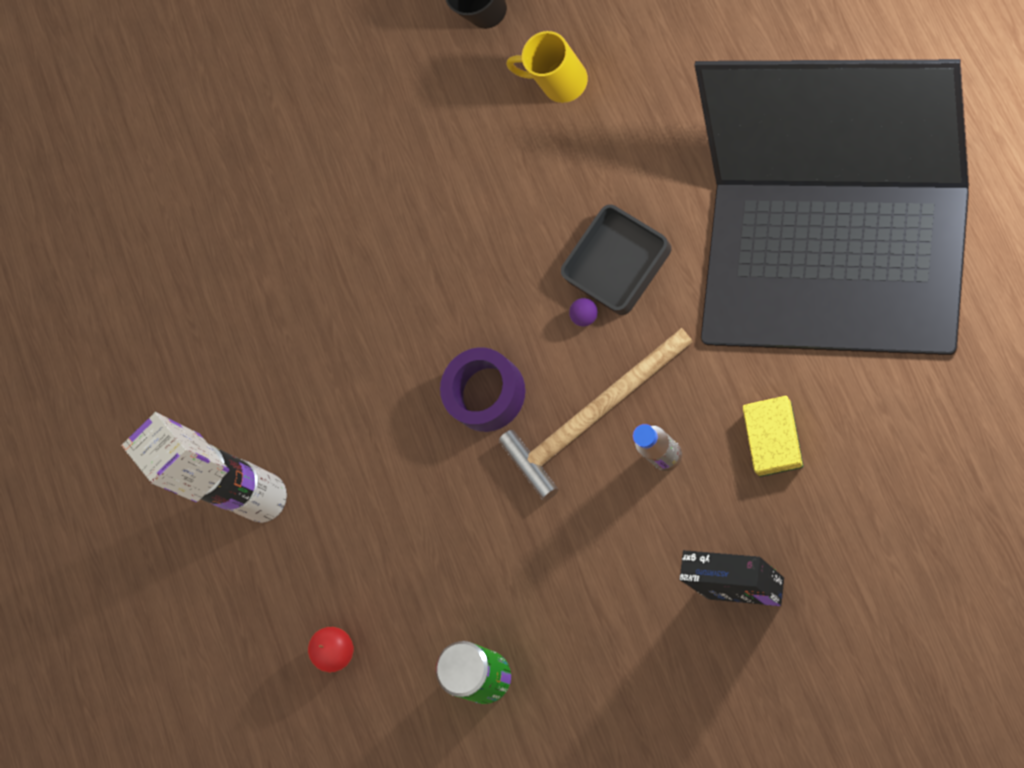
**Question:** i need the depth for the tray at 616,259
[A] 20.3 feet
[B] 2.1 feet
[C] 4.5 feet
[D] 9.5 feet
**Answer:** D

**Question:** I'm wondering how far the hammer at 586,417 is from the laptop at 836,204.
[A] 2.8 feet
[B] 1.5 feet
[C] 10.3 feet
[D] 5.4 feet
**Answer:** B

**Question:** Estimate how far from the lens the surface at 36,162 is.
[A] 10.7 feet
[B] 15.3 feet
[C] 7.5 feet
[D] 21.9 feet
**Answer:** A

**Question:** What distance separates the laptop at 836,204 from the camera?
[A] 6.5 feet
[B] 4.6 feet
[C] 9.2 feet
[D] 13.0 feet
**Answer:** C

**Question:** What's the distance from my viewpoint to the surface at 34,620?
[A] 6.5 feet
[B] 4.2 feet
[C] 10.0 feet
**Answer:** C

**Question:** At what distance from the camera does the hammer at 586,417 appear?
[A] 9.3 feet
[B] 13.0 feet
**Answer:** A

